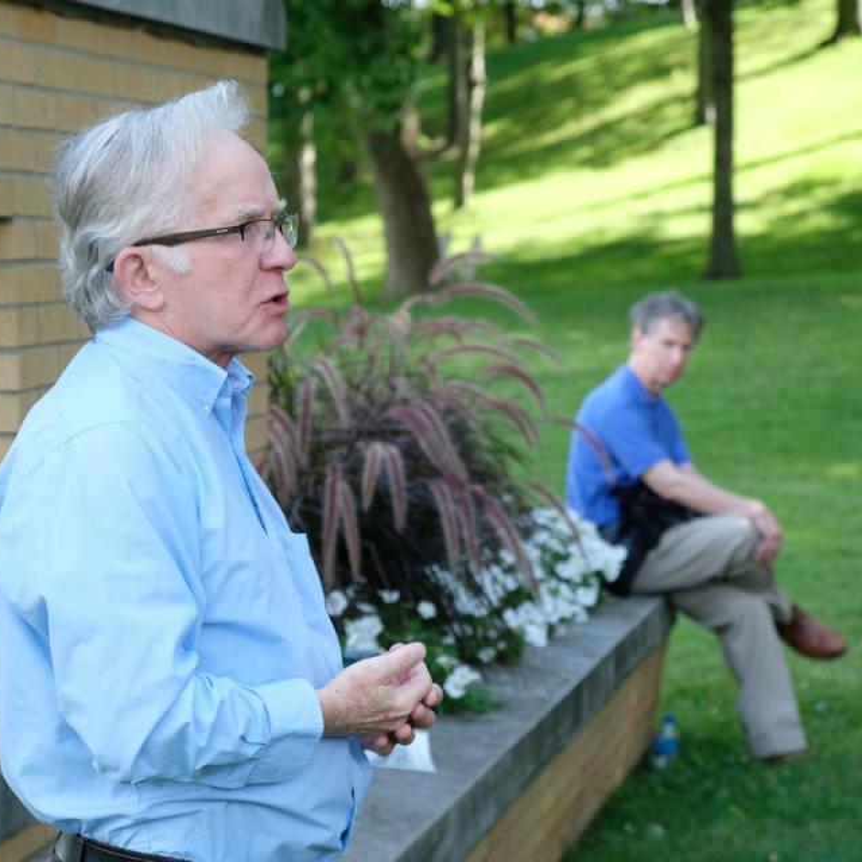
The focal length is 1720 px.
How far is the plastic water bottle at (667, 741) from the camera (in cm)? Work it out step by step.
Edges: (669, 714), (662, 768)
Physical size: about 20.4 cm
Size in pixels = sqrt((669 - 662)^2 + (768 - 714)^2) = 54 px
Distance from the camera = focal length * physical size / size in pixels = 1720 * 20.4 / 54 = 649.8 cm
